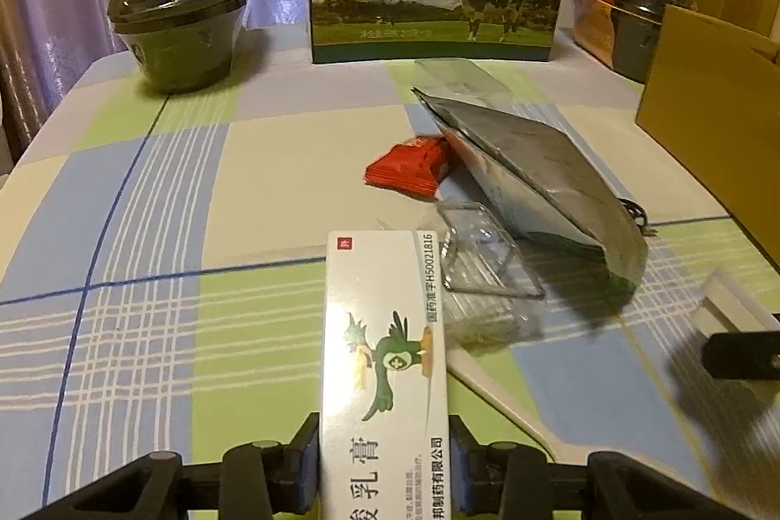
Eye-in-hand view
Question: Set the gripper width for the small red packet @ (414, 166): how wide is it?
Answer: 0.043 m.

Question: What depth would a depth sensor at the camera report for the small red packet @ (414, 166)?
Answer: 0.278 m.

